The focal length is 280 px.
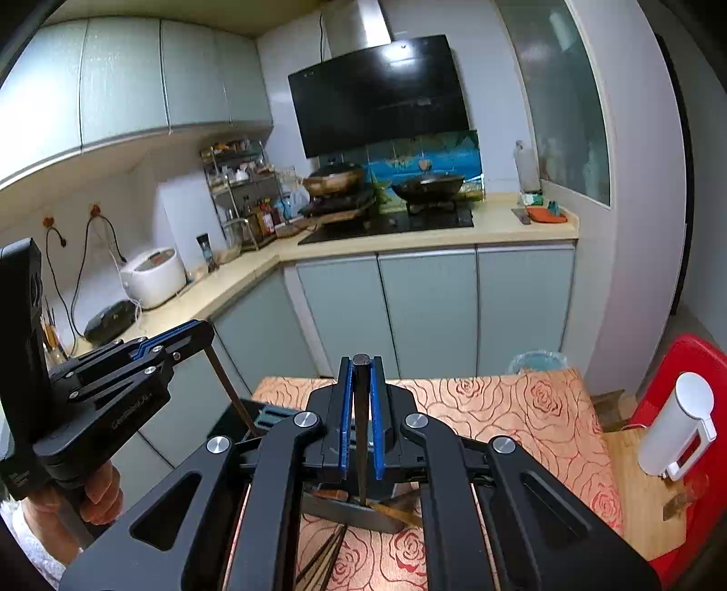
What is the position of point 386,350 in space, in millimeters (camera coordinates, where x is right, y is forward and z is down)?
(116, 1258, 237)

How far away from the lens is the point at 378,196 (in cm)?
147.1

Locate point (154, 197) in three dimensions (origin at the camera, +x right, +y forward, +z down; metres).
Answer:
(-0.948, 0.962, -0.462)

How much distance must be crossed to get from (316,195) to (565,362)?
1.291m

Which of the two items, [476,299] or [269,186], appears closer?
[476,299]

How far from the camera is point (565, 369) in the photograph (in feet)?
1.343

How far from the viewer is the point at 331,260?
1.109 m

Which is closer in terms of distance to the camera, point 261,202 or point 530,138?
point 530,138

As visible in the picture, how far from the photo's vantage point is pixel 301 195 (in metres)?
1.530

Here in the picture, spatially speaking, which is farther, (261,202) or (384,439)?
(261,202)

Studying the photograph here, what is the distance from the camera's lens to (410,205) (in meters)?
1.209

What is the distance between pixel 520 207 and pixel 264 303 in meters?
1.190

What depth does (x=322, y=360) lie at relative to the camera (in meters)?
1.423

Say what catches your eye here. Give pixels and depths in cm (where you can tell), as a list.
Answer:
- white kettle (677, 428)
- orange rose-patterned cloth (536, 409): 36.5 cm
- dark chopstick (361, 437)
- red chair (695, 364)

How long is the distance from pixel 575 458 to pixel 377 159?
1.486 metres

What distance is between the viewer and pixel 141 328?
768 mm

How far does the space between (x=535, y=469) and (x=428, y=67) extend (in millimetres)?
1446

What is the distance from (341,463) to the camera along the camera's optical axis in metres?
0.066
